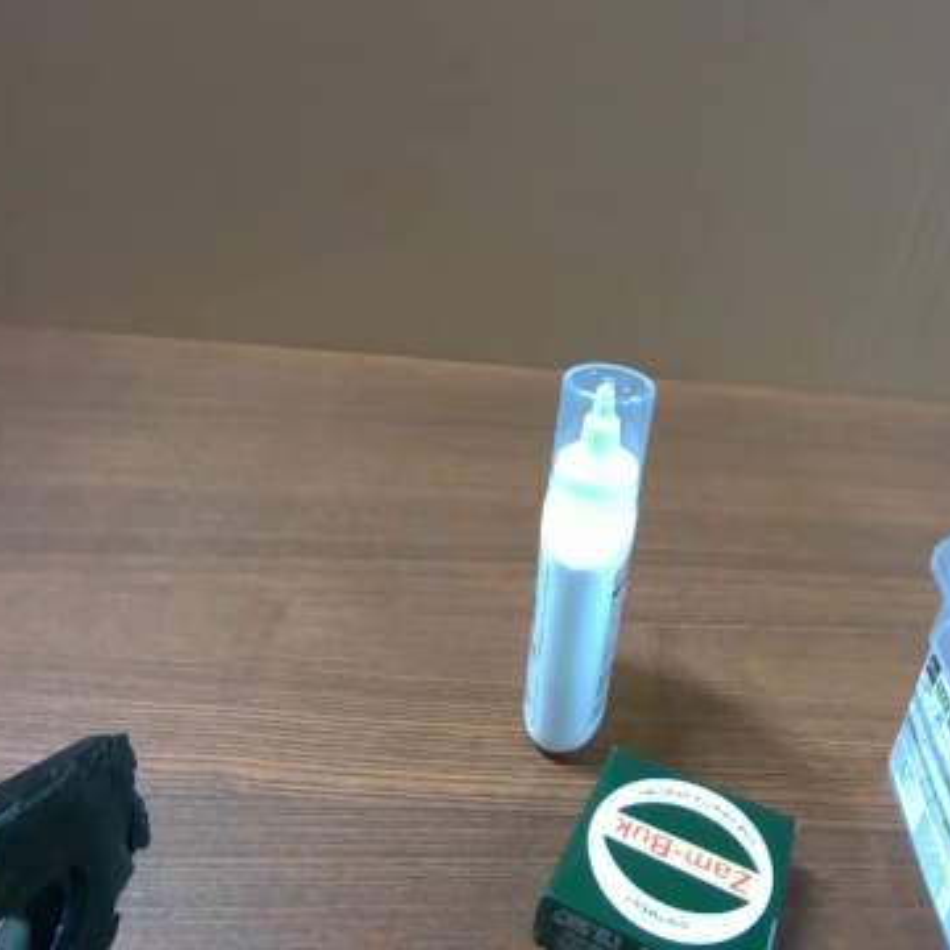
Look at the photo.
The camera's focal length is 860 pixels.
(1) Tell me the width of the small spray bottle in the real world. Use mm. Leave out the unit.
Solution: 28
(2) Depth estimate for the small spray bottle, please. Use mm. Leave out the unit.
Solution: 271
(3) How far does the small green Zam-Buk box lie from the point of view of this shot? Use mm. Leave out the unit.
Solution: 254
